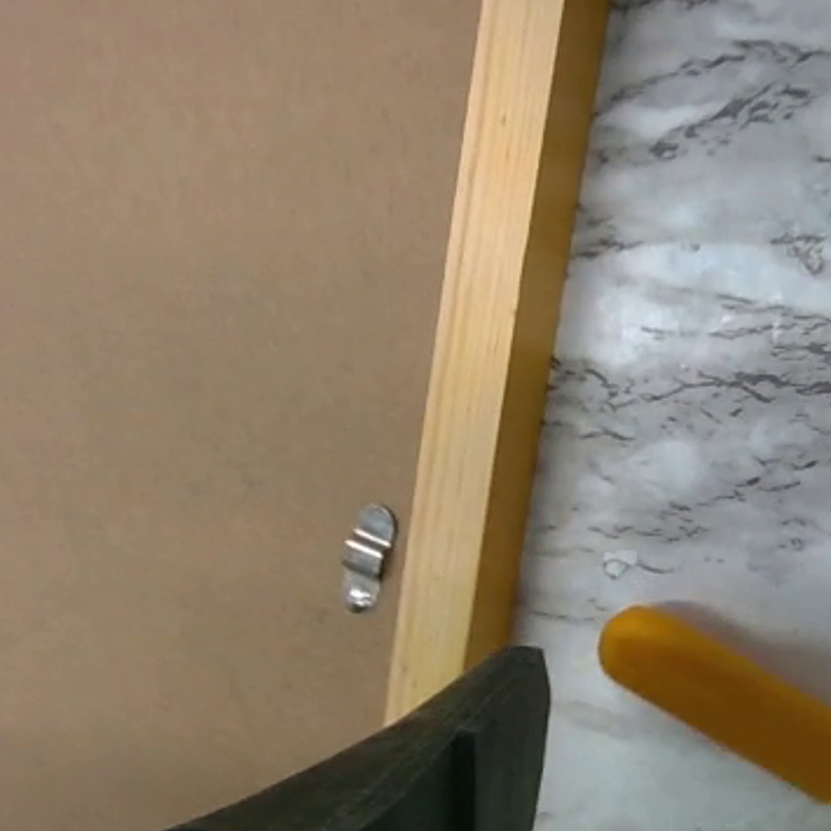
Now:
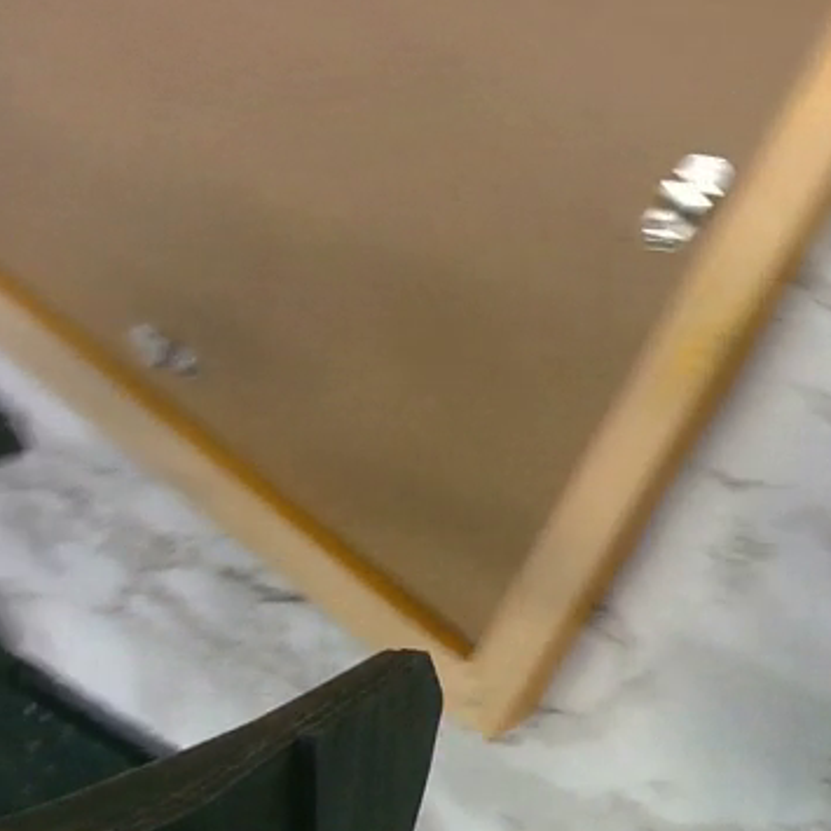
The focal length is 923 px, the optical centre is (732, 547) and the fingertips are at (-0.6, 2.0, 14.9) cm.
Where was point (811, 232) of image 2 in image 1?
[514, 544]
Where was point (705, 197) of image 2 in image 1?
[377, 551]
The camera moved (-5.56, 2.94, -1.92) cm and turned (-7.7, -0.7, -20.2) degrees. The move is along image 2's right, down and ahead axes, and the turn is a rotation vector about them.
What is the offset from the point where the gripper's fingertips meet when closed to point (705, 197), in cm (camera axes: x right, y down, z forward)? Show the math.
In image 1: (377, 551)
Lens distortion: small
Corrected for the turn = (377, 551) rotated by (7.7, 0.7, 20.2) degrees = (426, 306)
Shift in x = 426 - 705 = -279 px
Pixels from centre = 426 - 732 = -306 px
Depth = (focal length * move right - pixels from centre * move ahead) / shift = (923 * (-5.56) - (-306) * (-1.92)) / (-279) = (-5131.88 - 587.52) / (-279) = -5719.4 / (-279) = 20.5 cm
Right of the camera = (x - centre x) * depth / focal length = (705 - 732) * 20.5 / 923 = -0.6 cm
Down from the camera = (y - centre y) * depth / focal length = (197 - 547) * 20.5 / 923 = -7.8 cm
Offset = (right, down, depth) - fingertips = (-0.6, -7.8, 20.5) - (-0.6, 2.0, 14.9) = (0.0, -9.8, 5.6) cm
Between the fingers? no
